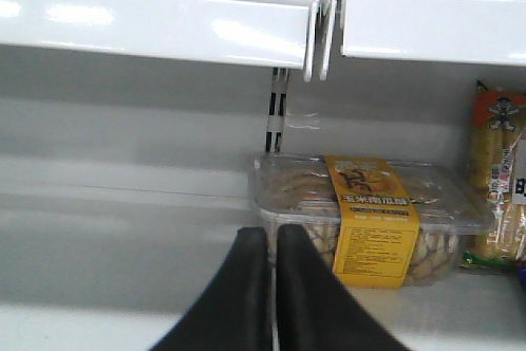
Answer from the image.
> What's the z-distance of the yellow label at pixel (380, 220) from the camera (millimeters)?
486mm
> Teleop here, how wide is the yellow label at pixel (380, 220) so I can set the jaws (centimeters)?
7.4cm
